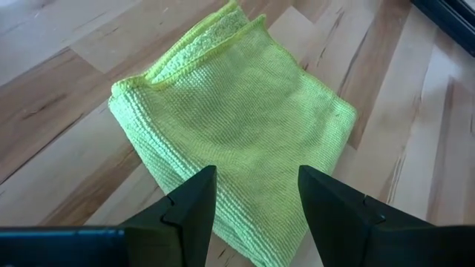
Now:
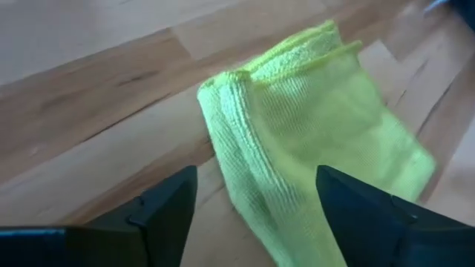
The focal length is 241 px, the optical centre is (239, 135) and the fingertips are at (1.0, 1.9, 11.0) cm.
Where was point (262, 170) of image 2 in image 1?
[176, 164]
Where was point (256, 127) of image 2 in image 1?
[161, 127]
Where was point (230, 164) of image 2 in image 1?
[155, 165]
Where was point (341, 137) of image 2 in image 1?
[261, 111]
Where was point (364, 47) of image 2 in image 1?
[275, 18]
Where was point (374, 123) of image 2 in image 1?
[293, 89]
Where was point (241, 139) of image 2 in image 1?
[150, 141]
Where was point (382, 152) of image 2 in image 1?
[304, 114]
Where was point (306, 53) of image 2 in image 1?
[209, 40]
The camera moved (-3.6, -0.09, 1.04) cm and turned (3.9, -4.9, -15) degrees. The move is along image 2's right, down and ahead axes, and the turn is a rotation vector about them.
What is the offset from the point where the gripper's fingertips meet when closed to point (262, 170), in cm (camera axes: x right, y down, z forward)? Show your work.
Same point in image 1: (176, 164)
Lens distortion: small
With the camera's turn undone = (176, 164) rotated by (-3.9, 4.9, 15) degrees = (190, 165)
Shift in x = 190 - 262 = -72 px
Pixels from centre = 190 - 239 = -49 px
Depth = (focal length * move right - pixels from centre * move ahead) / shift = (241 * (-3.6) - (-49) * 1.04) / (-72) = (-867.6 - (-50.96)) / (-72) = -816.64 / (-72) = 11.3 cm
Right of the camera = (x - centre x) * depth / focal length = (262 - 239) * 11.3 / 241 = 1.1 cm
Down from the camera = (y - centre y) * depth / focal length = (170 - 135) * 11.3 / 241 = 1.6 cm
From the fingertips = (right, down, depth) - fingertips = (1.1, 1.6, 11.3) - (1.0, 1.9, 11.0) = (0.1, -0.3, 0.3) cm
Is that point where the fingertips would close? yes
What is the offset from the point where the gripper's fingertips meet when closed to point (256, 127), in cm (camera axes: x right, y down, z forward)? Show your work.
Same point in image 1: (161, 127)
Lens distortion: small
With the camera's turn undone = (161, 127) rotated by (-3.9, 4.9, 15) degrees = (186, 126)
Shift in x = 186 - 256 = -70 px
Pixels from centre = 186 - 239 = -53 px
Depth = (focal length * move right - pixels from centre * move ahead) / shift = (241 * (-3.6) - (-53) * 1.04) / (-70) = (-867.6 - (-55.12)) / (-70) = -812.48 / (-70) = 11.6 cm
Right of the camera = (x - centre x) * depth / focal length = (256 - 239) * 11.6 / 241 = 0.8 cm
Down from the camera = (y - centre y) * depth / focal length = (127 - 135) * 11.6 / 241 = -0.4 cm
From the fingertips = (right, down, depth) - fingertips = (0.8, -0.4, 11.6) - (1.0, 1.9, 11.0) = (-0.2, -2.3, 0.6) cm
Is that point where the fingertips would close? no
